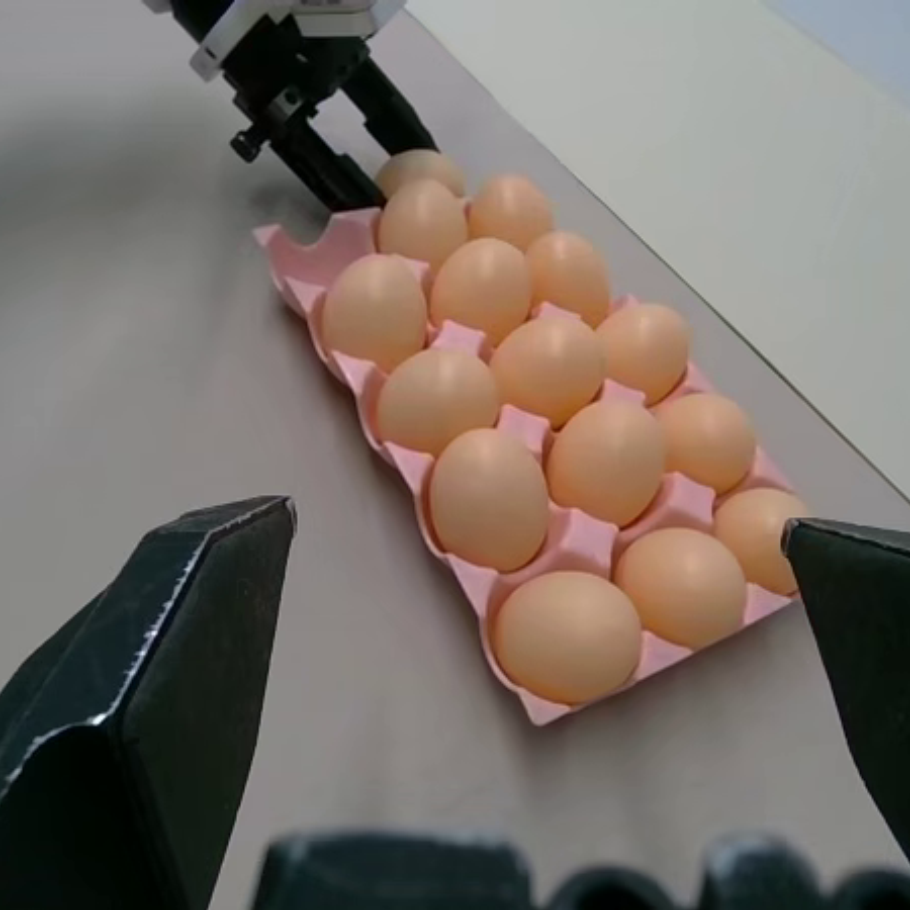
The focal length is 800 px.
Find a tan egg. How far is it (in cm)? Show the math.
Position in the image: (565, 638)
Edge pixels: (492, 638), (640, 638)
Size in the image = 640 - 492 = 148 px
Physical size ~ 4.3 cm
Depth = focal length * physical size / size in the image = 800 * 4.3 / 148 = 23.2 cm
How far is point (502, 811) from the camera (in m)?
0.227
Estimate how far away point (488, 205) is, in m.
0.361
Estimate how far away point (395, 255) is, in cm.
34.0
